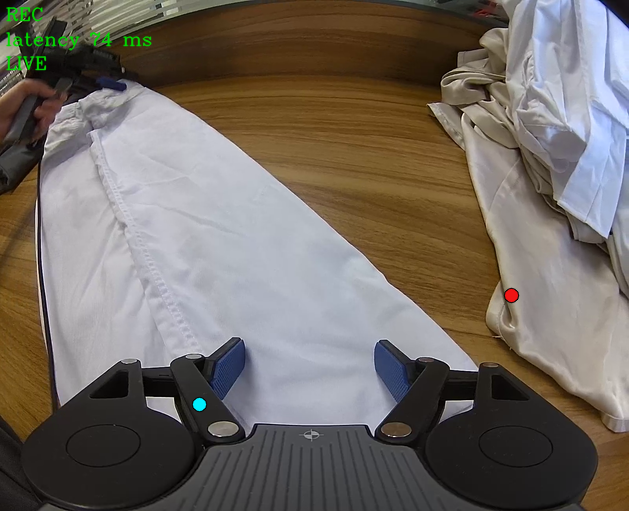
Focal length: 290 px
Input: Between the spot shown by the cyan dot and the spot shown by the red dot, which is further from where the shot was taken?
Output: The spot shown by the red dot
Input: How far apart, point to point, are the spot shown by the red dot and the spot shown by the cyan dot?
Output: ~18.6 cm
